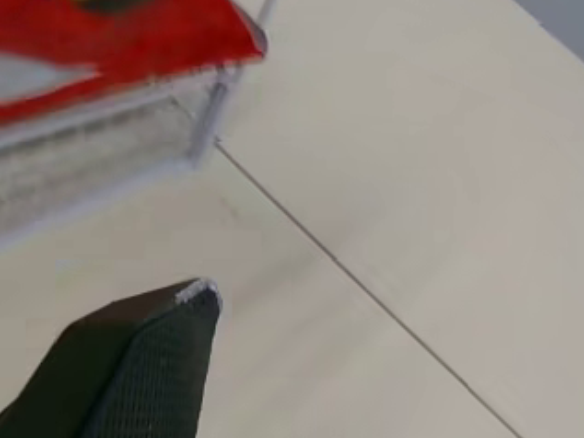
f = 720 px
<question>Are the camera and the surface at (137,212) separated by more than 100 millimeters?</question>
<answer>Yes</answer>
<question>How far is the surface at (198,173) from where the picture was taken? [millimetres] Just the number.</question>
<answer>351</answer>
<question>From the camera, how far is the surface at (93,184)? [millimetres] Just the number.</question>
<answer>312</answer>
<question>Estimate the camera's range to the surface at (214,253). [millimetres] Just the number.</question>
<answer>331</answer>
